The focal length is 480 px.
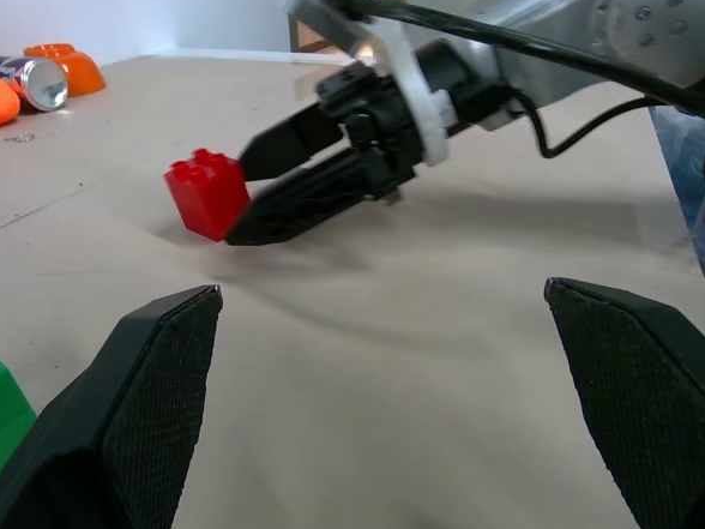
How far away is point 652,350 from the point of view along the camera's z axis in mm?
70

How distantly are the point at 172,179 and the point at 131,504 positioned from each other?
8.46 inches

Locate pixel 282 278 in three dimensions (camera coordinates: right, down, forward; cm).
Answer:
(-3.4, 0.7, 23.0)

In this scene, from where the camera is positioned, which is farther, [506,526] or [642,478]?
[506,526]

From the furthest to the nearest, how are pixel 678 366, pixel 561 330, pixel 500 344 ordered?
pixel 500 344, pixel 561 330, pixel 678 366

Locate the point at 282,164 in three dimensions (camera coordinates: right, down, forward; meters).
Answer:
(-0.041, -0.058, 0.278)

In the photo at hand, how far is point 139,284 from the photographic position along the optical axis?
228mm

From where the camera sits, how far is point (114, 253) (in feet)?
0.83

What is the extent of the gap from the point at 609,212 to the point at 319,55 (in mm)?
628

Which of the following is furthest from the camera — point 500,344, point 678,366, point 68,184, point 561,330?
point 68,184

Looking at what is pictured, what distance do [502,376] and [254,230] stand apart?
134 millimetres

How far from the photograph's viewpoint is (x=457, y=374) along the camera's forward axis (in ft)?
0.58

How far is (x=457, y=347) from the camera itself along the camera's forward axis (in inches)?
7.43

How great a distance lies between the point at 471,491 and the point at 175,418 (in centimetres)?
9.6

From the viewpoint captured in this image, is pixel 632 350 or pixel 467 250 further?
pixel 467 250

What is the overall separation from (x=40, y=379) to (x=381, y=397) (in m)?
0.13

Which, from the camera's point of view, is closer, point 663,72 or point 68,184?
point 663,72

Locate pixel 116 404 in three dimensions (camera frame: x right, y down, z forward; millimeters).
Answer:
(-31, 18, 60)

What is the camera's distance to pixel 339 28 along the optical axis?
19.8cm

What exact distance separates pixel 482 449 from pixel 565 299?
0.07m

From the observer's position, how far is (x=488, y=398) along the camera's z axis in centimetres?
16.5

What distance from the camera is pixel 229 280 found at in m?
0.23

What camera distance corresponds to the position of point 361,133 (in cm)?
20.8
